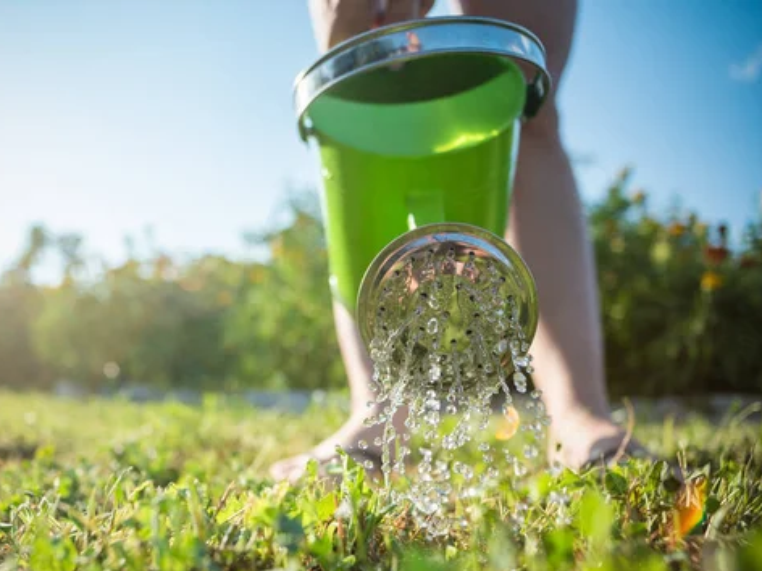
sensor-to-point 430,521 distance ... 53.8 cm
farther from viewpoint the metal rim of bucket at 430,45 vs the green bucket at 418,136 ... the green bucket
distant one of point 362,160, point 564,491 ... point 362,160
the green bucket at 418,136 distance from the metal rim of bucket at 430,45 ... 14.3 cm
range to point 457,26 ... 57.2 cm
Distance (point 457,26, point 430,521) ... 37.7 cm
